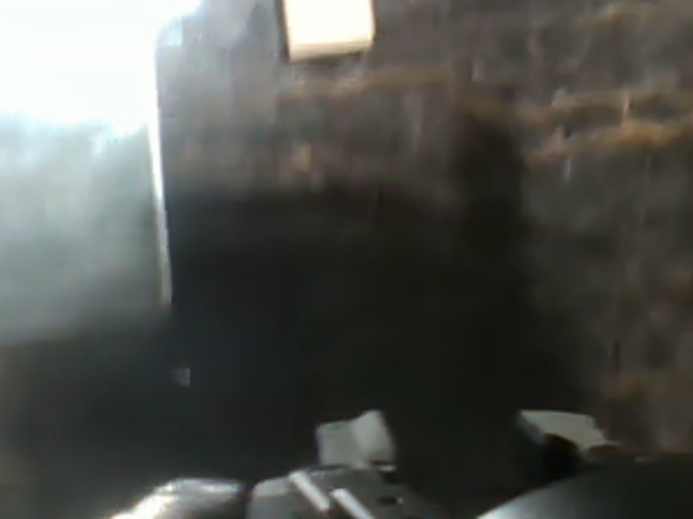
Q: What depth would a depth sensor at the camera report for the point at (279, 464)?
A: It's roughly 16.6 inches from the lens.
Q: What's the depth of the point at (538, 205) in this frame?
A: Somewhere near 16.7 inches.
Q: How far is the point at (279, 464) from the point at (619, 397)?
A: approx 5.6 inches
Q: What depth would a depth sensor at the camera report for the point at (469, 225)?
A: Looks like 16.5 inches.
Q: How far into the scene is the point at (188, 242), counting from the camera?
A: 15.7 inches or so.
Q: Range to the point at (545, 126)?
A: 16.5 inches.
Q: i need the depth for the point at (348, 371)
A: It's roughly 16.5 inches from the lens.
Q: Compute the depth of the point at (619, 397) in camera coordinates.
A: Roughly 17.4 inches from the viewpoint.
